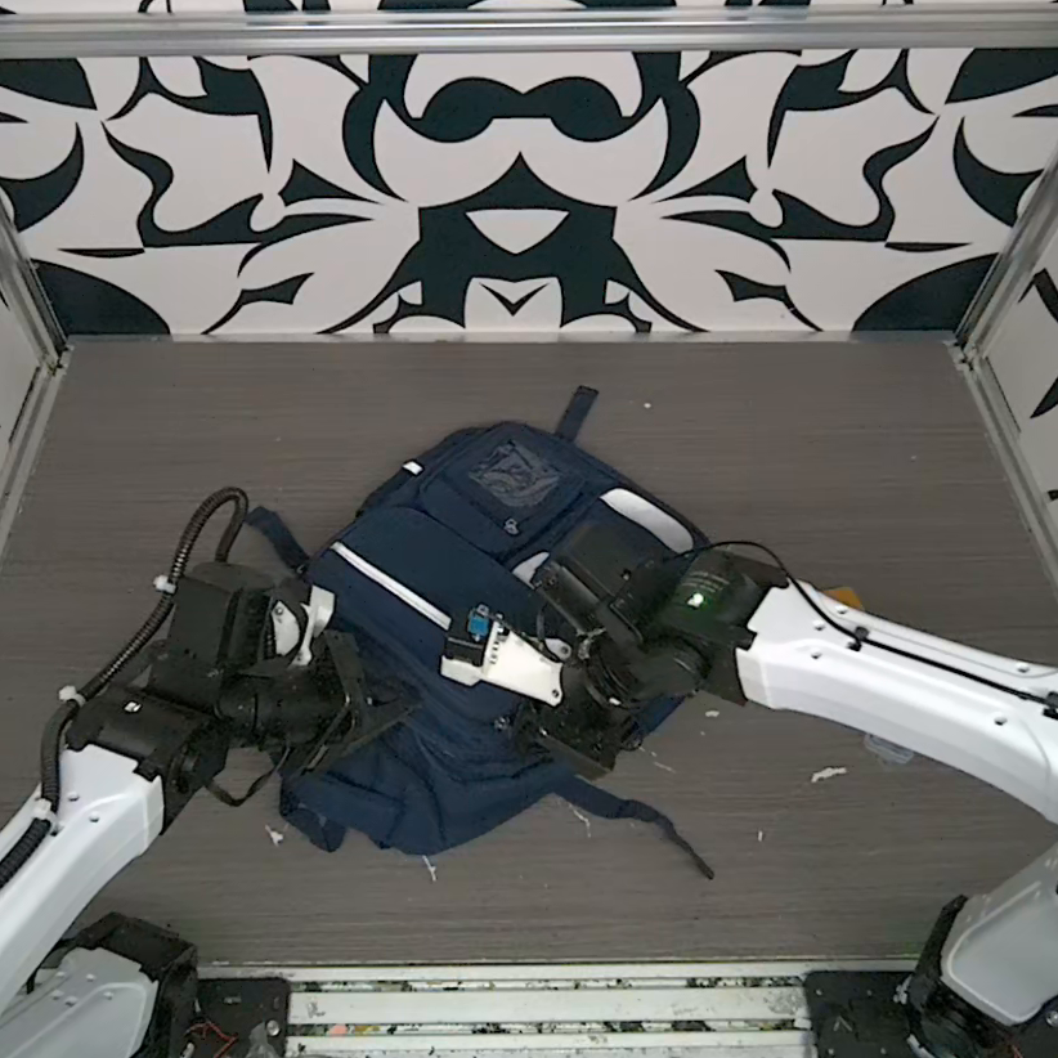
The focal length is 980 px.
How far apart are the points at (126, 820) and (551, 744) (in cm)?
28.5
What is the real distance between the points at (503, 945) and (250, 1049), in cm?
21.0
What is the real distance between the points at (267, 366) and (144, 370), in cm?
15.8
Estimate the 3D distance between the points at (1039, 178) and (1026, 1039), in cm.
87.1
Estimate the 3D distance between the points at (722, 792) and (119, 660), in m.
0.55
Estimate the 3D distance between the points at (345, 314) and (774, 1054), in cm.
91.2
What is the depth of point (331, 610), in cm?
80.0
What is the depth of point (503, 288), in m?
1.24
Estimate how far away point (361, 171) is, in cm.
111.2
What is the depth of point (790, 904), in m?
0.82
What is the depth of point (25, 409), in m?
1.25
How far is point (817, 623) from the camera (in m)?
0.55
